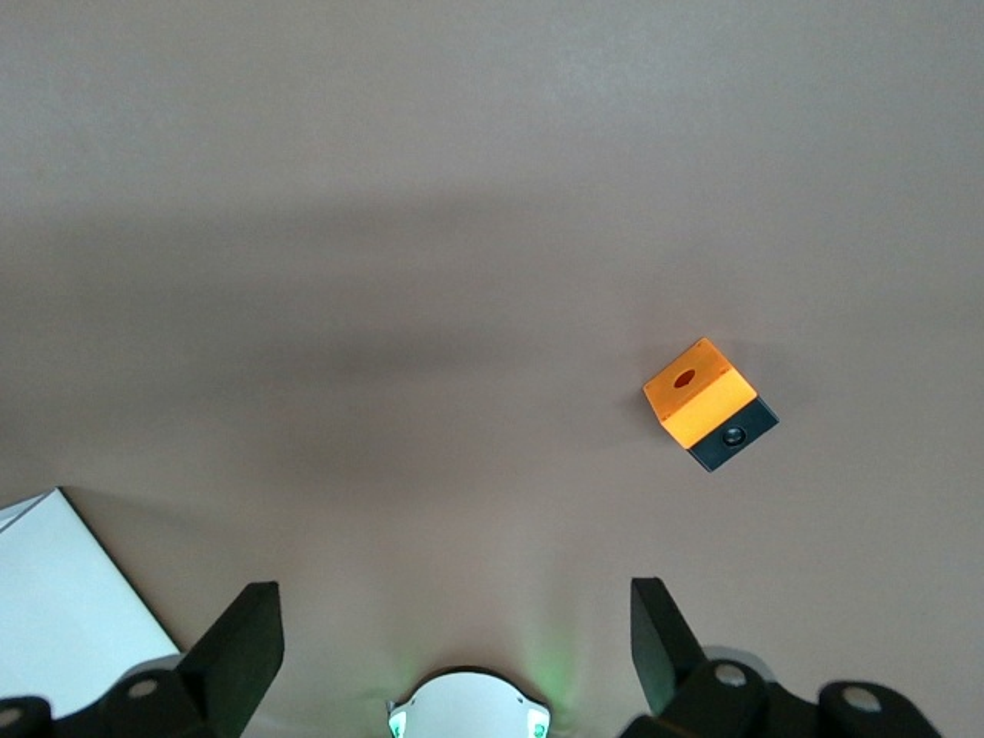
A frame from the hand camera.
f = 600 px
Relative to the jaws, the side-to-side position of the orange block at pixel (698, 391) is 17.2 centimetres right.
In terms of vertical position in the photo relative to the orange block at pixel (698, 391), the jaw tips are further down.
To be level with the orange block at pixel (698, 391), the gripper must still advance 30.1 centimetres.
